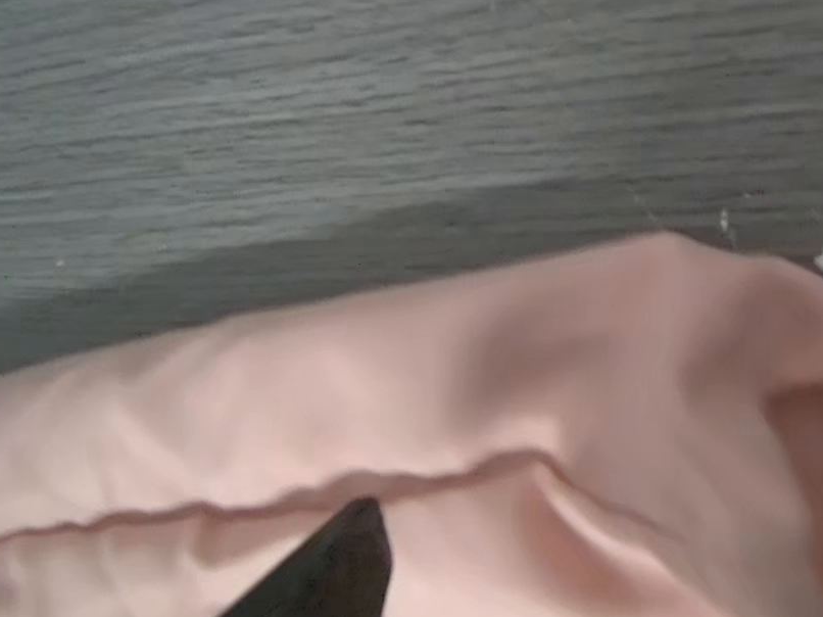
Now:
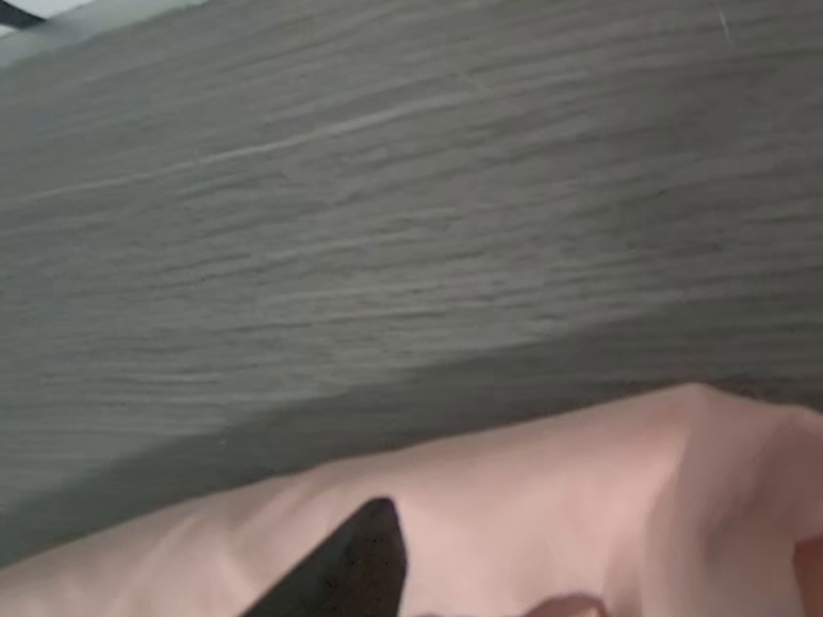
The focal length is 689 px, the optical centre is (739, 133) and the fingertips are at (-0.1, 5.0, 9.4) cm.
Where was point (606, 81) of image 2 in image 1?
out of view
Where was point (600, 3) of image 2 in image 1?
out of view
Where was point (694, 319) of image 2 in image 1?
[572, 120]
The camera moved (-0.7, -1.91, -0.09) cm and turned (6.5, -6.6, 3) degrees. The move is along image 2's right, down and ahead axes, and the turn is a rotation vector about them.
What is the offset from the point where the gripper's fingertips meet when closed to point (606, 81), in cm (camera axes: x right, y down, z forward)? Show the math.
Same point in image 1: out of view, so can't triangulate
Depth ≈ 14.1 cm
Right of the camera = (x − centre x) × depth ÷ focal length = (606 − 739) × 14.1 ÷ 689 = -2.7 cm
Down from the camera = (y − centre y) × depth ÷ focal length = (81 − 133) × 14.1 ÷ 689 = -1.1 cm
From the fingertips = (right, down, depth) − fingertips = (-2.7, -1.1, 14.1) − (-0.1, 5.0, 9.4) = (-2.6, -6.1, 4.7) cm
Between the fingers? no
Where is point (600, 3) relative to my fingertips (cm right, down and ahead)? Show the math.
Same point in image 1: out of view, so can't triangulate
Depth ≈ 14.5 cm
Right of the camera = (x − centre x) × depth ÷ focal length = (600 − 739) × 14.5 ÷ 689 = -2.9 cm
Down from the camera = (y − centre y) × depth ÷ focal length = (3 − 133) × 14.5 ÷ 689 = -2.7 cm
From the fingertips = (right, down, depth) − fingertips = (-2.9, -2.7, 14.5) − (-0.1, 5.0, 9.4) = (-2.8, -7.7, 5.1) cm
Between the fingers? no
